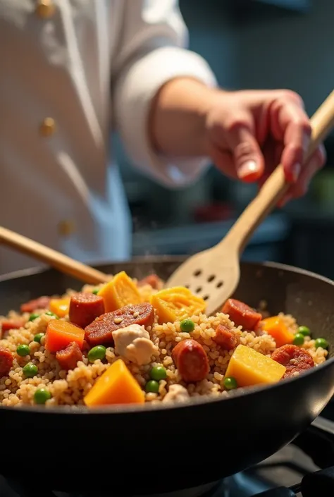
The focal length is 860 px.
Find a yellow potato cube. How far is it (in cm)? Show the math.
Pixel: (253, 367)
Edges: (229, 362), (283, 374)
Span in pixels = sqrt((283 - 229)^2 + (374 - 362)^2) = 55 px
Physical span ≈ 3.1 cm
Depth = focal length * physical span / span in pixels = 860 * 3.1 / 55 = 48.5 cm
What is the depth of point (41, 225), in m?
0.778
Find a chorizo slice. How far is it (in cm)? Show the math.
Pixel: (118, 322)
Edges: (84, 337), (153, 308)
Span in pixels = sqrt((153 - 84)^2 + (337 - 308)^2) = 75 px
Physical span ≈ 4.5 cm
Depth = focal length * physical span / span in pixels = 860 * 4.5 / 75 = 51.6 cm
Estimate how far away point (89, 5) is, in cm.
76.3
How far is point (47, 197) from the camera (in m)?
0.776
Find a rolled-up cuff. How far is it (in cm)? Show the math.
Pixel: (139, 107)
Edges: (156, 179), (158, 49)
Span in pixels = sqrt((158 - 156)^2 + (179 - 49)^2) = 130 px
Physical span ≈ 12.3 cm
Depth = focal length * physical span / span in pixels = 860 * 12.3 / 130 = 81.4 cm
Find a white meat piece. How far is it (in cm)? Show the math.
Pixel: (134, 344)
Edges: (115, 330), (151, 357)
Span in pixels = sqrt((151 - 115)^2 + (357 - 330)^2) = 45 px
Physical span ≈ 2.5 cm
Depth = focal length * physical span / span in pixels = 860 * 2.5 / 45 = 47.8 cm
